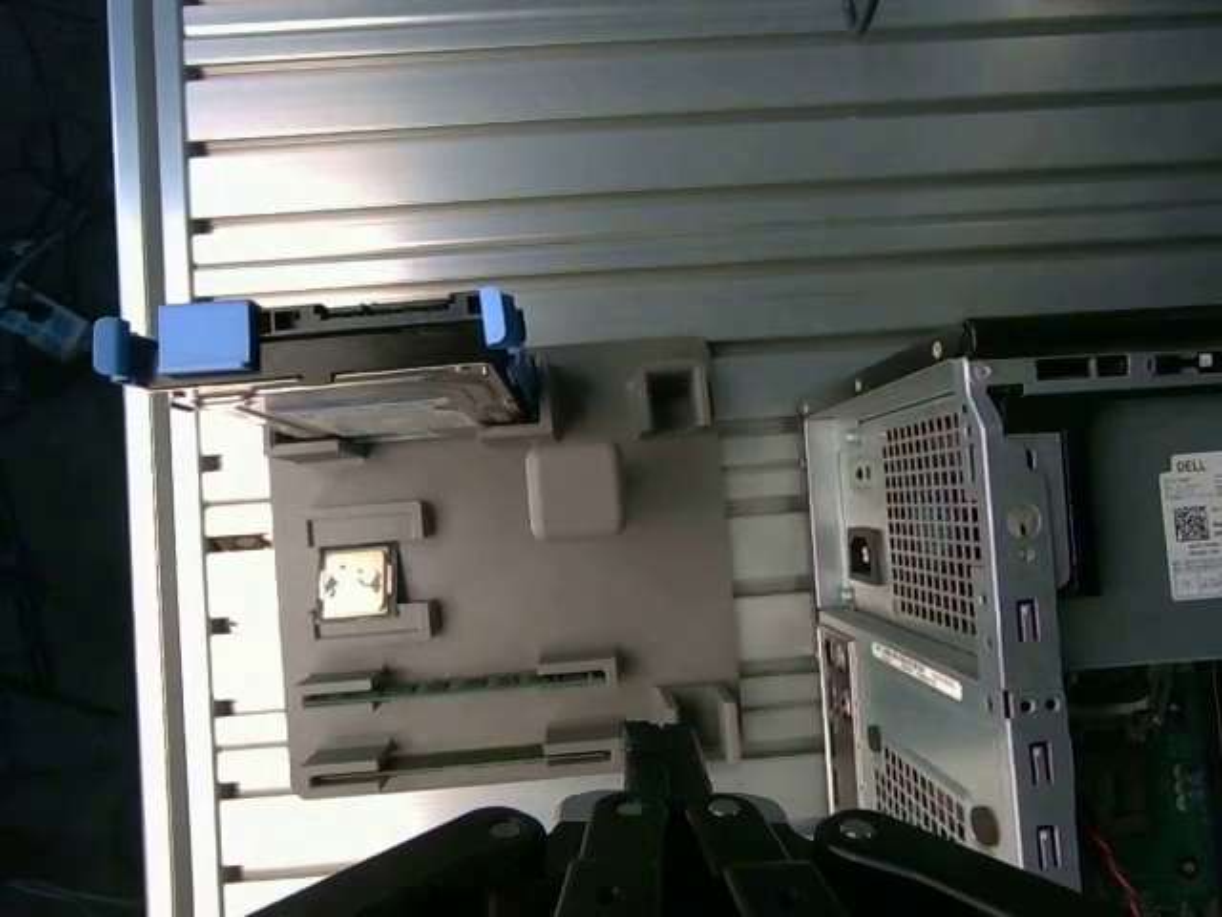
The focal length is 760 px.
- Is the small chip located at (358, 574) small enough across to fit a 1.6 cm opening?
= No.
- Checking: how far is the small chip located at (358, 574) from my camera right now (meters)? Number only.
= 0.353
